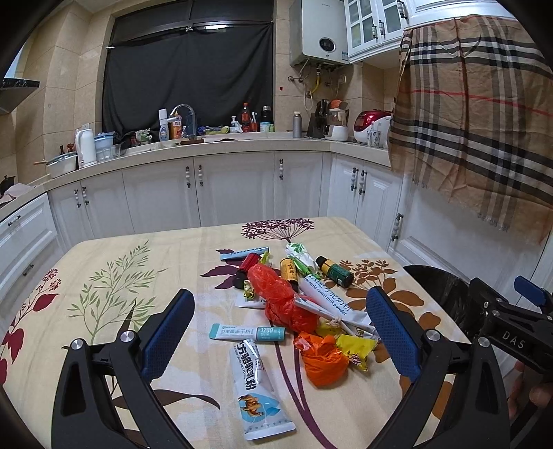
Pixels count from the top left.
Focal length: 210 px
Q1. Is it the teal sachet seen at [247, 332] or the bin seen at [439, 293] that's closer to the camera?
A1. The teal sachet.

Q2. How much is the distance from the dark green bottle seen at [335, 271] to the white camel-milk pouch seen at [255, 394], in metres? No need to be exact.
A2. 0.21 m.

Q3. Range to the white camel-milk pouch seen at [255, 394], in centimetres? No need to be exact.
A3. 14 cm.

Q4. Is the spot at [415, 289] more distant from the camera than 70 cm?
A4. Nope.

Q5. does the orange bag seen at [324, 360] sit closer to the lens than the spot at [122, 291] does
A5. Yep.

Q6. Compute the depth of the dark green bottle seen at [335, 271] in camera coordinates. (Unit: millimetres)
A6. 305 mm.

